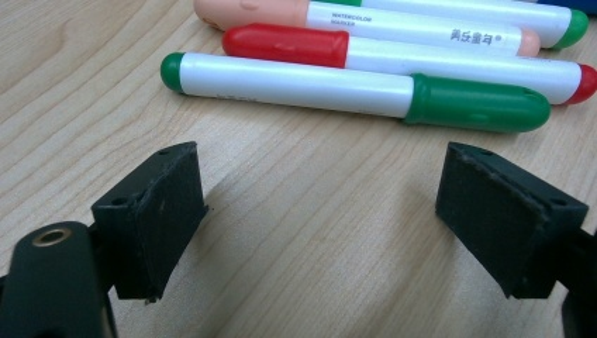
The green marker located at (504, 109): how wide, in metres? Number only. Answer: 0.014
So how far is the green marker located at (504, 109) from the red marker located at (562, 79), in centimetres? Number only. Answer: 2.7
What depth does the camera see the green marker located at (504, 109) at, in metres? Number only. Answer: 0.100
